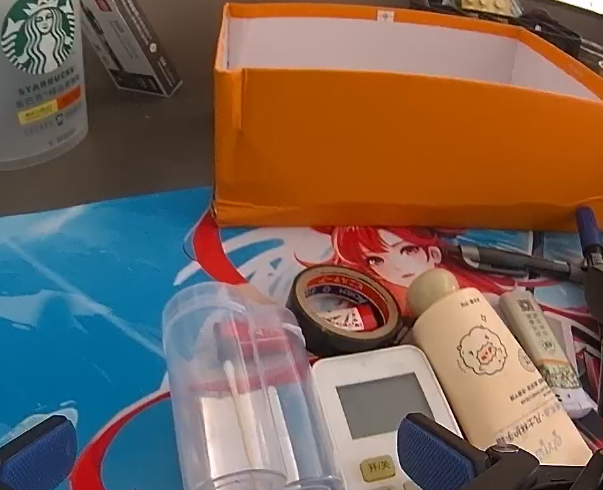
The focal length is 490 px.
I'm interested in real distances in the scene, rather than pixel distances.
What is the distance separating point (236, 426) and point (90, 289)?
0.499 feet

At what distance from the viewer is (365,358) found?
0.705 ft

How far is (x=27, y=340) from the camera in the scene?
228 mm

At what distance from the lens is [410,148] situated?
0.932 ft

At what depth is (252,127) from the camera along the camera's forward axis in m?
0.269

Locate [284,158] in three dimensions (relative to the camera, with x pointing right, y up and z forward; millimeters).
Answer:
(-9, 50, 282)

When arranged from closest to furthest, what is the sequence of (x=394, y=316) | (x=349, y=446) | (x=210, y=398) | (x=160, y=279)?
(x=210, y=398)
(x=349, y=446)
(x=394, y=316)
(x=160, y=279)

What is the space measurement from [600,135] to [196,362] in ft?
0.968

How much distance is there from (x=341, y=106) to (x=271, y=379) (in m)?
0.159

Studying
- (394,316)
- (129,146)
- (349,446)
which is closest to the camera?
(349,446)

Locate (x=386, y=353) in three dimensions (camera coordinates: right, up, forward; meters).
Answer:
(0.039, -0.048, 0.218)

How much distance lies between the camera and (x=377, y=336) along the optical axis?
0.220 meters

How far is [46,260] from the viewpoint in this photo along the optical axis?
279 millimetres

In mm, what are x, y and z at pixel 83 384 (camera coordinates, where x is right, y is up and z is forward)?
(-103, -65, 212)

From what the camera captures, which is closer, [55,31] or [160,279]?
[160,279]

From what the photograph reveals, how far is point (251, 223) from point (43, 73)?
0.702 feet

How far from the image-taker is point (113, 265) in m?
0.279

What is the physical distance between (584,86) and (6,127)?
47.7 centimetres

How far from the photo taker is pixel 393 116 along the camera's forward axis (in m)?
0.271

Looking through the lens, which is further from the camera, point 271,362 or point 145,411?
point 145,411

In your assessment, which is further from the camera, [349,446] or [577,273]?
[577,273]

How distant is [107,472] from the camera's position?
7.01 inches

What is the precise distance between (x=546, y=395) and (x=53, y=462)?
7.90 inches
